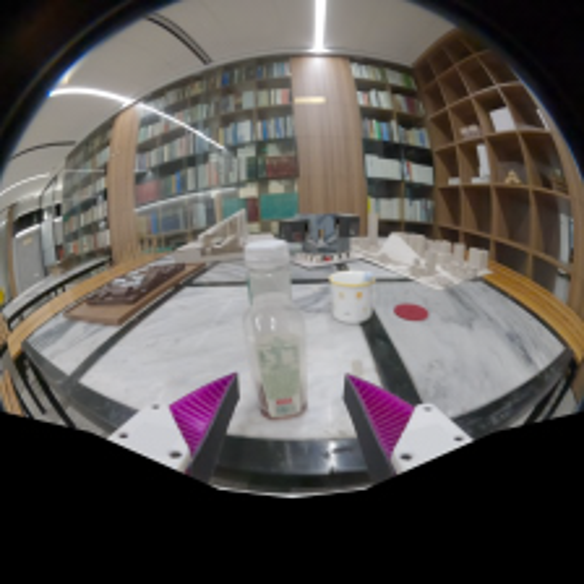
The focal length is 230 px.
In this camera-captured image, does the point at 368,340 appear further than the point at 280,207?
No

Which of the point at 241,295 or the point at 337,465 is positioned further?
the point at 241,295

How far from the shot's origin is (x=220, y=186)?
238.2 centimetres

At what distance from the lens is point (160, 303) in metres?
0.625

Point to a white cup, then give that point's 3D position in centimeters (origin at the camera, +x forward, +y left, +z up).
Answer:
(350, 295), at (43.8, -11.4, -0.9)

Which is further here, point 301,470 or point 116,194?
point 116,194

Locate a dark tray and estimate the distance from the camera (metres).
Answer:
[136, 288], 0.624 metres

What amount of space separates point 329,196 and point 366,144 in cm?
82.8

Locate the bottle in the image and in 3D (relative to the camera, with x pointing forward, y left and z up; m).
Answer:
(272, 324), at (0.204, 0.018, -0.030)

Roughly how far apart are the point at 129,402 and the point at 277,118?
9.210ft

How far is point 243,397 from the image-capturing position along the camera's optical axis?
11.21 inches

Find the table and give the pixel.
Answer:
(470, 340)

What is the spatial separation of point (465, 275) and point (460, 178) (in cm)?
180.1

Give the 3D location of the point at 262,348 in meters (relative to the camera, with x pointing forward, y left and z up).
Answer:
(0.206, 0.028, -0.053)

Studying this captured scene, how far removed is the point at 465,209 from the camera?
1747mm

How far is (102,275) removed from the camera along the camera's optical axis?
136.8 cm

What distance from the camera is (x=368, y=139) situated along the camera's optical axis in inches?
81.58

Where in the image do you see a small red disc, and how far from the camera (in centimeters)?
[410, 311], 49.2 centimeters

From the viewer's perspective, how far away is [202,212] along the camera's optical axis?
8.195ft

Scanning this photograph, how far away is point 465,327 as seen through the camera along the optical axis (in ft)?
1.302

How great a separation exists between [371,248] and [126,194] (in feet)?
10.814

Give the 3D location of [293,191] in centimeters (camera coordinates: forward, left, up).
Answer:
(238.8, -1.0, 111.6)
